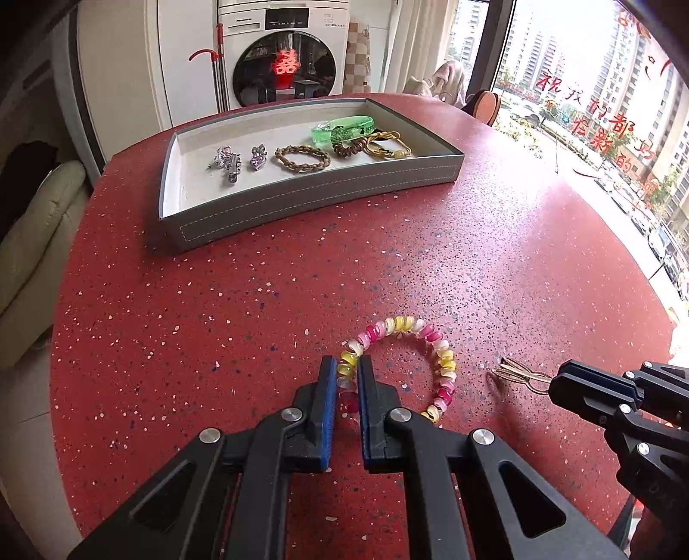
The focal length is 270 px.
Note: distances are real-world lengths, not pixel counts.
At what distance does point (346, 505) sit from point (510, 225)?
278 millimetres

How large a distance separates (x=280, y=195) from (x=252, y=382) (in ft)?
0.430

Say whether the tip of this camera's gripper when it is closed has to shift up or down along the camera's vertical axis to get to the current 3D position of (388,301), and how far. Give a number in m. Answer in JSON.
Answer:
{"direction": "up", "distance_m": 0.031}

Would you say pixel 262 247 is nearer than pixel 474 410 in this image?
No

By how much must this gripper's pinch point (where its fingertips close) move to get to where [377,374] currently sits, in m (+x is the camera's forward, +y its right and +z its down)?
(0.011, 0.016, 0.009)

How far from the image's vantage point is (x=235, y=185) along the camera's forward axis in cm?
22.3

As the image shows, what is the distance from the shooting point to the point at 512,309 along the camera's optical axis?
0.569ft

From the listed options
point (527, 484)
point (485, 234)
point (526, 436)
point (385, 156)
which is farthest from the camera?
point (385, 156)

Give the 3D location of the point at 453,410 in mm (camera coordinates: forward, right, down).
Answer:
(131, 60, 65)

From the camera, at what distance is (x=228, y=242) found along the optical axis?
187 millimetres

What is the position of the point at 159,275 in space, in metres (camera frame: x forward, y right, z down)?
(0.166, -0.144, -0.015)

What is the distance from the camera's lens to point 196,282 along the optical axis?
165mm

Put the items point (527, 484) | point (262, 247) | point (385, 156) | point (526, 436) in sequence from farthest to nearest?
point (385, 156) > point (262, 247) > point (526, 436) > point (527, 484)

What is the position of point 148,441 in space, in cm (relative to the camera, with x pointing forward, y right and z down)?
(10.3, -11.5, 8.5)

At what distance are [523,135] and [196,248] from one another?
5.508 m

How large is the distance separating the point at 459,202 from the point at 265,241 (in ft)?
0.623

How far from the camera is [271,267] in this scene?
17.6cm

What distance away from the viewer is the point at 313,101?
1.003ft

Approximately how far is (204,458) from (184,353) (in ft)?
0.328

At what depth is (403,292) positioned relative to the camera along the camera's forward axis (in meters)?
0.174

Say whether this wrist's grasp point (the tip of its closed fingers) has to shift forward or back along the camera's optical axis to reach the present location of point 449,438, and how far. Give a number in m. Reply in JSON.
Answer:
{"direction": "back", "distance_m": 0.060}

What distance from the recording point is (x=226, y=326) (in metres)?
0.149

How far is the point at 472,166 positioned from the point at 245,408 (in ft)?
1.197

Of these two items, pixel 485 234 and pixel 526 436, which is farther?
pixel 485 234

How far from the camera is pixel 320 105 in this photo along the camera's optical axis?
0.314m

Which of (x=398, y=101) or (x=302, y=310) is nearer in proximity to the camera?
(x=302, y=310)

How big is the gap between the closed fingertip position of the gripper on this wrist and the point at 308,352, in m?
0.026
